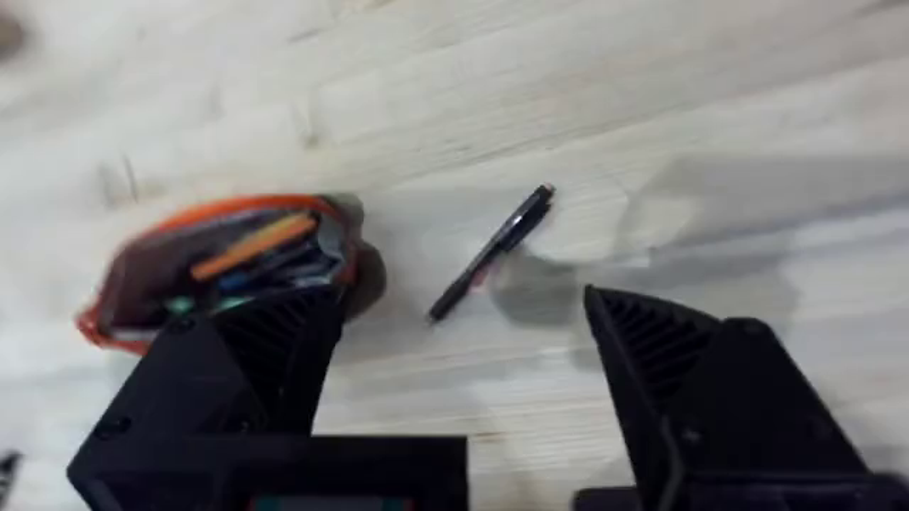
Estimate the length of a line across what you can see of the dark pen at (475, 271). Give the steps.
True size ≈ 13.6 cm
Edge pixels: (430, 321), (553, 188)
Size in the image = √((553 - 430)² + (321 - 188)²) = 181 px
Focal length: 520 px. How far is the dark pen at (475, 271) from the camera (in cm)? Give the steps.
Distance from the camera = focal length · true size / size in the image = 520 · 13.6 / 181 = 39.1 cm
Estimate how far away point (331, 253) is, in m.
0.381
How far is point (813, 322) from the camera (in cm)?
32.1
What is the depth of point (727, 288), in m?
0.335
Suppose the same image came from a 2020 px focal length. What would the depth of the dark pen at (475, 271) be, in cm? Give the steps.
Distance from the camera = focal length · true size / size in the image = 2020 · 13.6 / 181 = 151.8 cm
